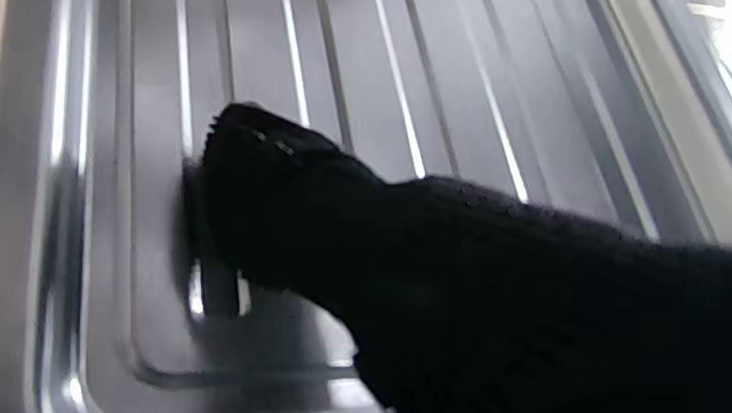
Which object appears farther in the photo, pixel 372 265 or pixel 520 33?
pixel 520 33

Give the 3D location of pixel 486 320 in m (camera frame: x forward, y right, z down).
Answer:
(0.066, 0.012, 0.012)

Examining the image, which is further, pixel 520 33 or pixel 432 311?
pixel 520 33

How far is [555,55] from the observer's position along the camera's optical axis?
17.2cm

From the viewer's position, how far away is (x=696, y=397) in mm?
59

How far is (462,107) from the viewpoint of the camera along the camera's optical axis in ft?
0.495

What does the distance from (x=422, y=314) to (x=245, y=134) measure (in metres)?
0.047

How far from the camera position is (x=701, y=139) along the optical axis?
0.167 meters

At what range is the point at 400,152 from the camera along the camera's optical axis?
0.454 ft

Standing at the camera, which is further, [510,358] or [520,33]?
[520,33]

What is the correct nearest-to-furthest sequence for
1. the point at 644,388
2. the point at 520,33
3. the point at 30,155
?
the point at 644,388, the point at 30,155, the point at 520,33

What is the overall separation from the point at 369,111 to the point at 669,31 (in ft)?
0.307

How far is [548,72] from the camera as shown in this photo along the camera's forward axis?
0.169 m

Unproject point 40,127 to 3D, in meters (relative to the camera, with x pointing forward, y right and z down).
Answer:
(0.084, -0.053, -0.013)

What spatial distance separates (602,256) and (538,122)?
10.2 cm

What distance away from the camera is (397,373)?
0.237ft

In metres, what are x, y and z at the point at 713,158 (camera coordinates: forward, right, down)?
(0.165, 0.087, -0.013)

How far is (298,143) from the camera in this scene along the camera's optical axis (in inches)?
3.61

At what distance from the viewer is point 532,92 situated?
164mm

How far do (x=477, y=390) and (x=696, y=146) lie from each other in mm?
130

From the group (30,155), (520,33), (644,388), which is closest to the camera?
(644,388)
